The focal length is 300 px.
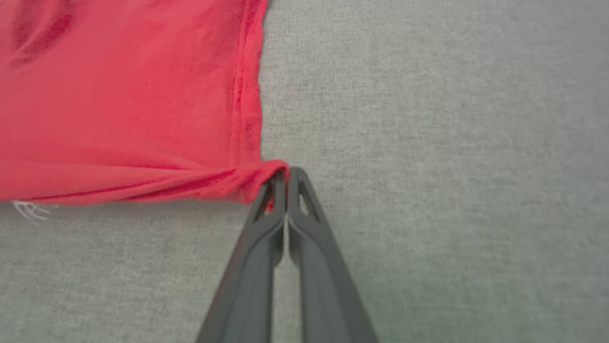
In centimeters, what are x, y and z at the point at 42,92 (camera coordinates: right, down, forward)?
(-17.4, -5.2, 17.9)

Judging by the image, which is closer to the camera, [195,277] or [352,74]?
[195,277]

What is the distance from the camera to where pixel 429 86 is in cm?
16.6

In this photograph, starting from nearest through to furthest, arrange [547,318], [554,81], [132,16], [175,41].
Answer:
[547,318], [554,81], [175,41], [132,16]

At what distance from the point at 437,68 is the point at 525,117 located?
0.051m

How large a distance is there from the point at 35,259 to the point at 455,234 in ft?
0.624

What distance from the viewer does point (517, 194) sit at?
0.438ft

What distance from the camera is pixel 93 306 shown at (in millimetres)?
120

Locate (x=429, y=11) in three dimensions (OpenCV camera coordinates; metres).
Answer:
(0.085, -0.109, 0.202)

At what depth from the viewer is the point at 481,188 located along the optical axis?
0.444 feet

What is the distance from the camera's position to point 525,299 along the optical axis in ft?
0.375

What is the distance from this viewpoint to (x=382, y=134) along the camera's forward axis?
152 millimetres

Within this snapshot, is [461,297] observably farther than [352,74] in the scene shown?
No

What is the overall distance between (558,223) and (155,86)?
0.705 feet

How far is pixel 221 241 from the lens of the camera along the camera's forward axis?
0.424 feet

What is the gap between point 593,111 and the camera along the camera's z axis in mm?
154

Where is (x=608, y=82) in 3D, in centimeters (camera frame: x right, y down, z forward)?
(16.5, -4.8, 16.3)

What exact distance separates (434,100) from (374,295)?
0.343 feet

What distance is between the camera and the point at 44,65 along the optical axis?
7.60 inches

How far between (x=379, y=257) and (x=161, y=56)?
0.574 feet

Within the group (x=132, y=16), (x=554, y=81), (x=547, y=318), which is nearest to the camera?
(x=547, y=318)

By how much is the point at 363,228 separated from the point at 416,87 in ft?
0.286

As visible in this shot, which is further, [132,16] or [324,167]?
[132,16]
